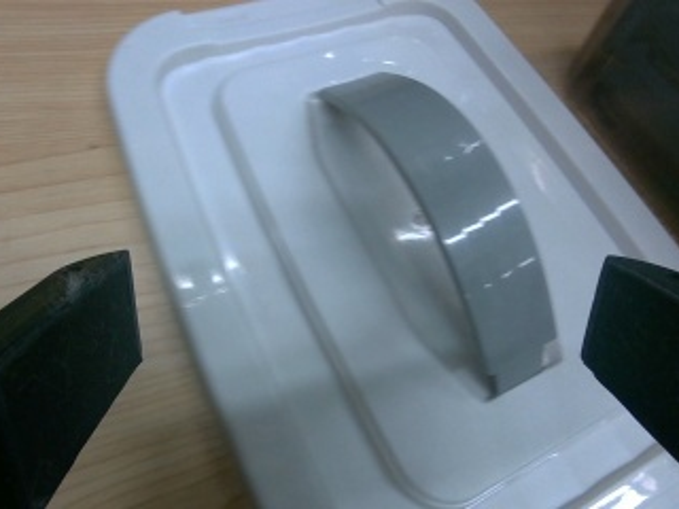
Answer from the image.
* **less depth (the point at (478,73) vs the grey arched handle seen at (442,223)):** the grey arched handle seen at (442,223)
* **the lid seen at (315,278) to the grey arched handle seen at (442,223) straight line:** 5.3 cm
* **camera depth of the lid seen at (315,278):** 15.8 cm
